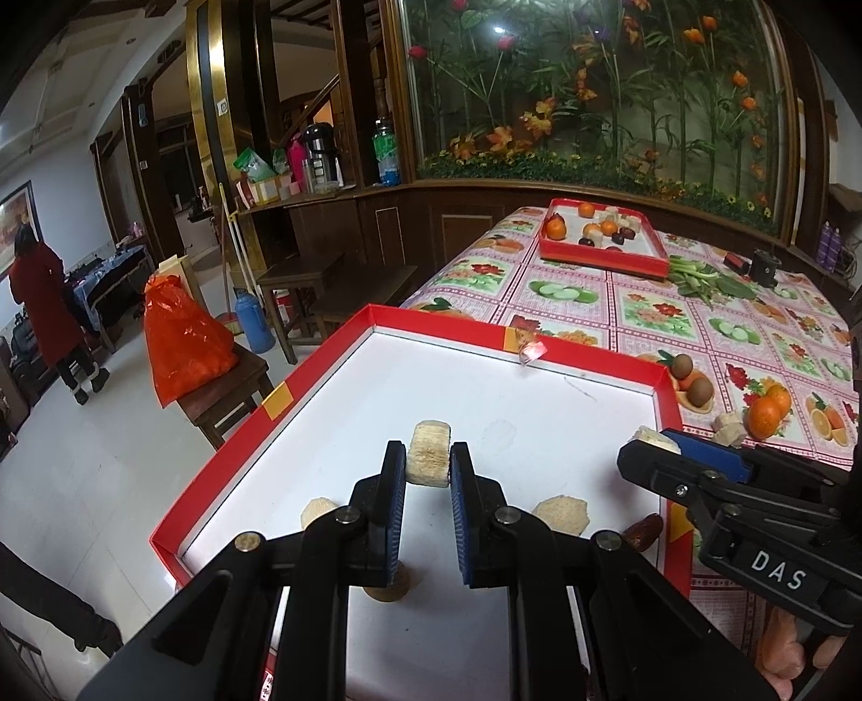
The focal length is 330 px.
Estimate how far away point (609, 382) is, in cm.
23.2
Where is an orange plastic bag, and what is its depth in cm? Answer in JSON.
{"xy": [189, 349], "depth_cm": 68.1}
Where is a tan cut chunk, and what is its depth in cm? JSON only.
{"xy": [429, 444], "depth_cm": 12.3}
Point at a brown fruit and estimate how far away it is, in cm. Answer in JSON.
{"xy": [680, 368], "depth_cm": 23.0}
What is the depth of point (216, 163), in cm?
144.3
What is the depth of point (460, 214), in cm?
132.2
